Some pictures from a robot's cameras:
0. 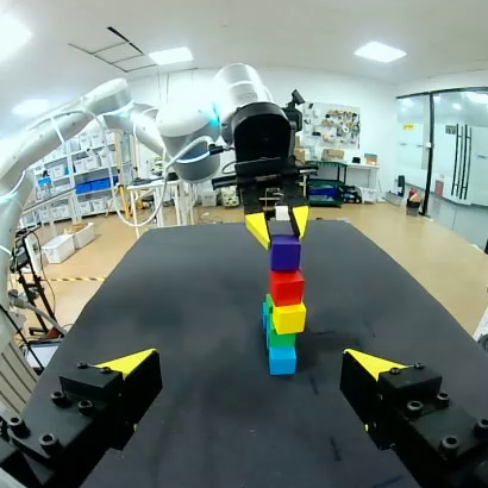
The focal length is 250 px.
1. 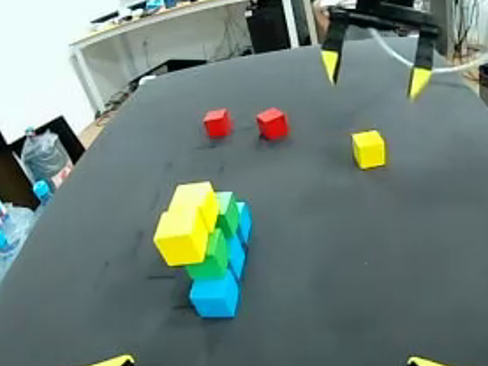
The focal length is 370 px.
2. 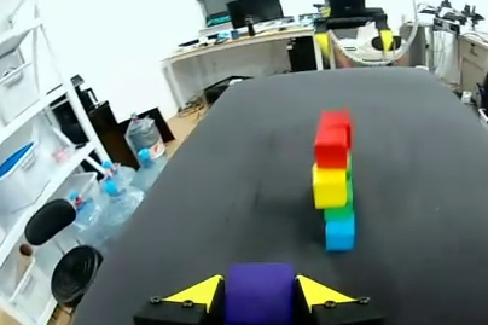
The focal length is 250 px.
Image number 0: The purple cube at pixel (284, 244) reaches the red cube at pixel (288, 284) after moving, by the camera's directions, 0.2 inches right, 1.6 inches down and 0.1 inches forward.
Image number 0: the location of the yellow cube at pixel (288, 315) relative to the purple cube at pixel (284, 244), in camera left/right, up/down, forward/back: 0.2 inches right, 2.9 inches down and 0.3 inches forward
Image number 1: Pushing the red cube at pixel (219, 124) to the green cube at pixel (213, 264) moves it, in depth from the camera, closer
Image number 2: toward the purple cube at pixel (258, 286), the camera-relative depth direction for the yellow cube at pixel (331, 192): closer
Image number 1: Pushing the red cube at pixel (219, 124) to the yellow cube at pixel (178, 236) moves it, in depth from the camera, closer
